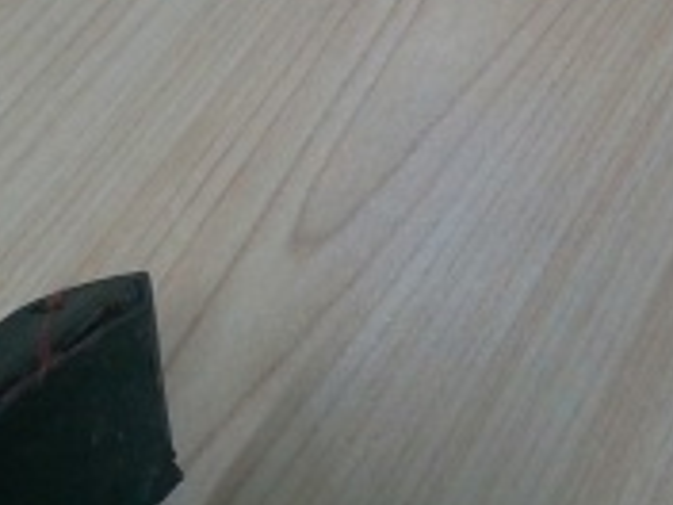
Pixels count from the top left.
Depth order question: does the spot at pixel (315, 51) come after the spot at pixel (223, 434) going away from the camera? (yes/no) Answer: Yes
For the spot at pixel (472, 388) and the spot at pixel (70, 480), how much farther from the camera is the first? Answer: ~0.029 metres
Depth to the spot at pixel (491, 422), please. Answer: ~0.102 metres
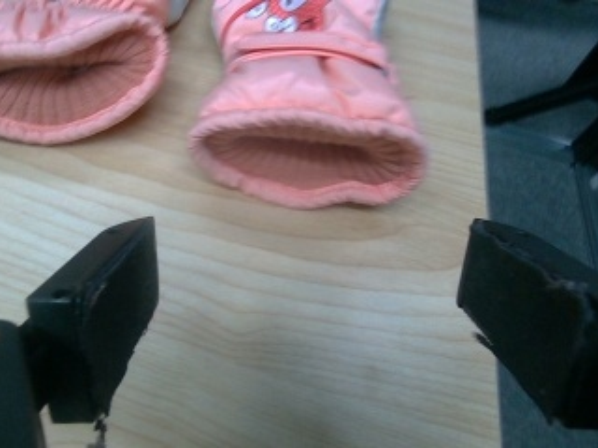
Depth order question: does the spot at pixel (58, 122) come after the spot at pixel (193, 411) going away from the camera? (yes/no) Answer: Yes
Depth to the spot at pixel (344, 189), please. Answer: ~0.181 metres
